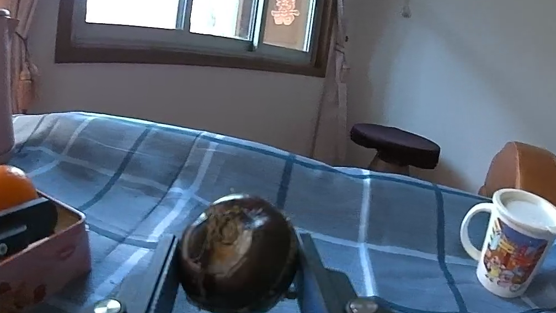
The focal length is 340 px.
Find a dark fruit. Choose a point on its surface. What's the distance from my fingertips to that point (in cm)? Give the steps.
Where the fingertips would meet: pixel (236, 250), depth ≈ 12.9 cm
Dark fruit: pixel (238, 255), depth ≈ 9.8 cm
Ahead = object depth − fingertip depth = 9.8 − 12.9 = -3.1 cm
Right of the fingertips ≈ 0.0 cm
Down from the fingertips ≈ -0.7 cm
Total distance = √(ahead² + right² + down²) = √((-3.1)² + 0.0² + (-0.7)²) = 3.2 cm
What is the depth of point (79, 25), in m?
1.137
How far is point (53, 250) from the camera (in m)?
0.213
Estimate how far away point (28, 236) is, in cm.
12.2
